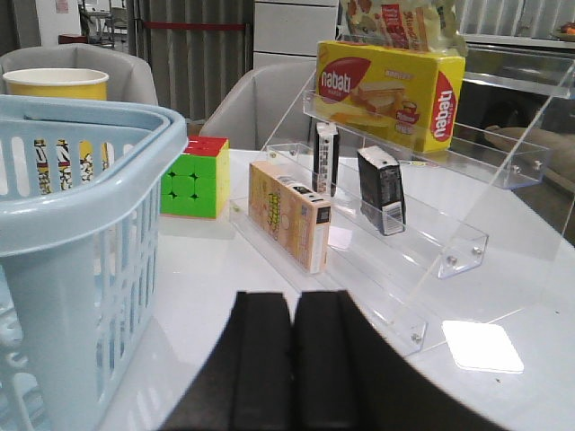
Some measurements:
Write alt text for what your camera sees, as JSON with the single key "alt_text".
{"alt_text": "A white table with a light blue plastic basket on the left, a clear plastic rack holding several small boxes, and chairs in the background."}
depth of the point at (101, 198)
Somewhere near 20.5 cm.
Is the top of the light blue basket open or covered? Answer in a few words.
Open at the top
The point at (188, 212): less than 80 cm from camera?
yes
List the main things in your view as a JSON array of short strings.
["light blue plastic basket", "clear plastic rack", "yellow and red box", "two small black boxes", "orange-brown box", "red and green cube-like object", "white table", "grey chairs"]
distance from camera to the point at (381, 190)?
Roughly 39.8 cm from the viewpoint.
